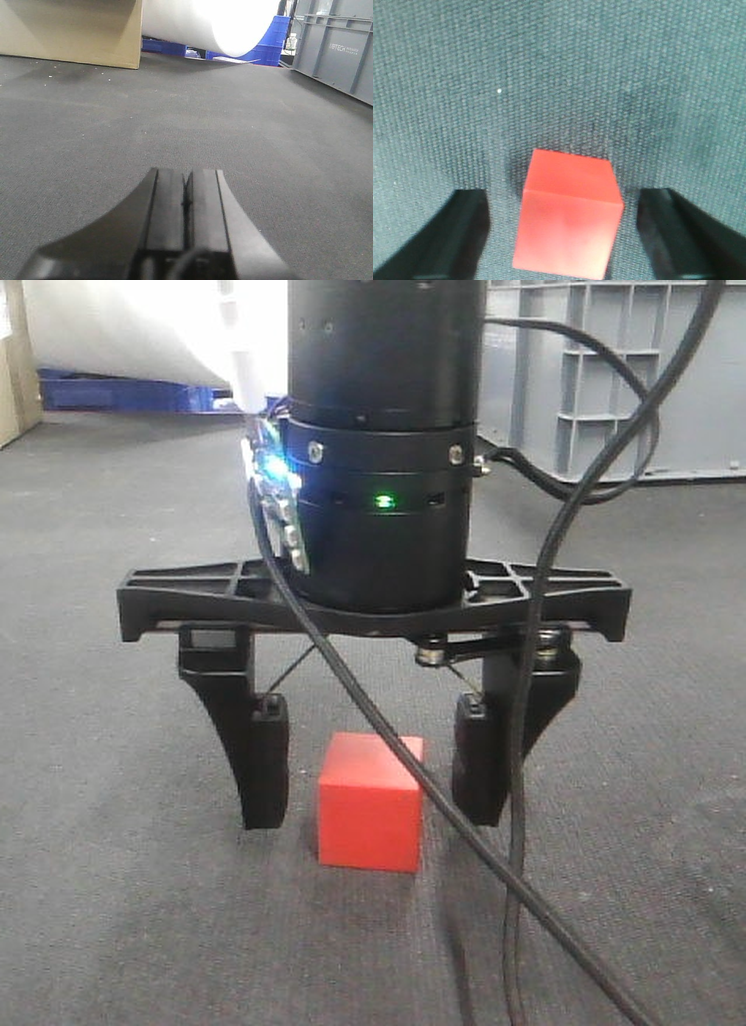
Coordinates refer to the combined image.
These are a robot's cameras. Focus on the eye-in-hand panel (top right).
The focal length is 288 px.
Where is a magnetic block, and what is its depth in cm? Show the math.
Position in the image: (568, 218)
Edge pixels: (521, 207), (620, 222)
Apparent size = √((620 − 521)² + (222 − 207)²) = 100 px
True size ≈ 3.4 cm
Depth = focal length × true size / apparent size = 288 × 3.4 / 100 = 9.8 cm
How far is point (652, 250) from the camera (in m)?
0.114
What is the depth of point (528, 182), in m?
0.100
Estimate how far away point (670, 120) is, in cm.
11.9
